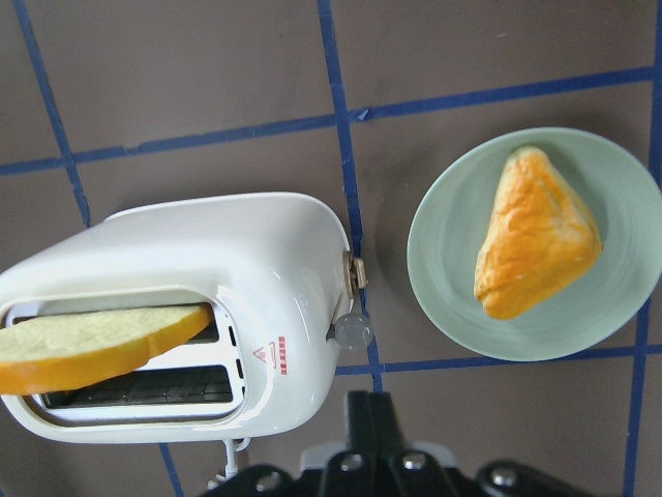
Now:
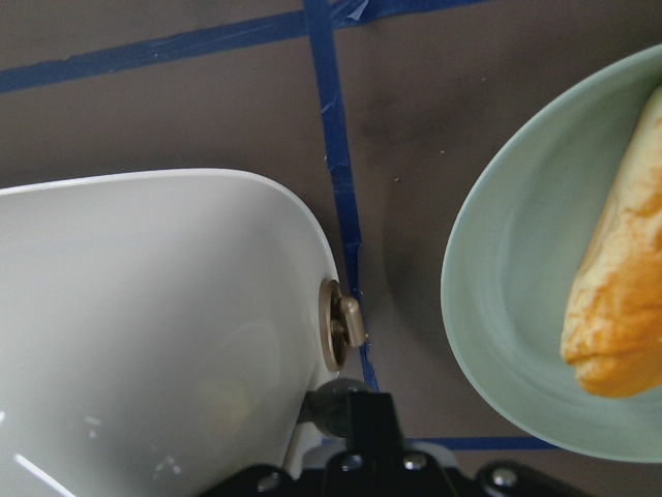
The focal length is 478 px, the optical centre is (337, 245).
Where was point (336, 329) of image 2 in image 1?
[351, 276]
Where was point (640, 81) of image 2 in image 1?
[500, 150]
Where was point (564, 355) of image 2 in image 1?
[475, 294]
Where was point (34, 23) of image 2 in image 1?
[187, 115]
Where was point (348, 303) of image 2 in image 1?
[357, 260]
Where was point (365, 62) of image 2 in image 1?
[366, 139]
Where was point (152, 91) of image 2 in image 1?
[249, 152]
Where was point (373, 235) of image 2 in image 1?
[370, 231]
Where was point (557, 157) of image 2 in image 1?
[464, 187]
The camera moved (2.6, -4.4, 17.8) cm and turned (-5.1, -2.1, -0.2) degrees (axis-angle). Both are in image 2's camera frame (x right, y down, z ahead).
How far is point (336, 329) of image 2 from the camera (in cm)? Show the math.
Same point in image 1: (351, 276)
Lens distortion: small
Corrected for the turn = (351, 276) rotated by (5.1, 2.1, 0.2) degrees = (368, 233)
Parallax in y = 233 - 329 = -96 px
Pixels from centre = 233 - 245 = -12 px
Depth = (focal length * move down - pixels from centre * move ahead) / parallax = (478 * (-4.4) - (-12) * 17.8) / (-96) = (-2103.2 - (-213.6)) / (-96) = -1889.6 / (-96) = 19.7 cm
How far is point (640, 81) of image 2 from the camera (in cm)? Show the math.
Same point in image 1: (500, 150)
Lens distortion: small
Corrected for the turn = (500, 150) rotated by (5.1, 2.1, 0.2) degrees = (524, 104)
Parallax in x = 524 - 640 = -116 px
Pixels from centre = 524 - 337 = 187 px
Depth = (focal length * move right - pixels from centre * move ahead) / parallax = (478 * 2.6 - 187 * 17.8) / (-116) = (1242.8 - 3328.6) / (-116) = -2085.8 / (-116) = 18.0 cm
